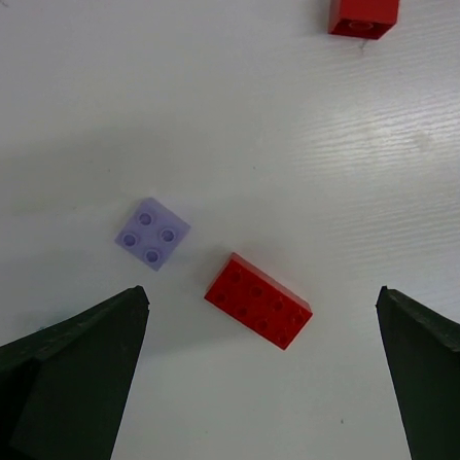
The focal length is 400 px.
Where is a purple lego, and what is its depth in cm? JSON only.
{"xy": [154, 231], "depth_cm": 24.0}
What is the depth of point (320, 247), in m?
0.268
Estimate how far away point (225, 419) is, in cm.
29.2
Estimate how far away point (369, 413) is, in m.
0.299
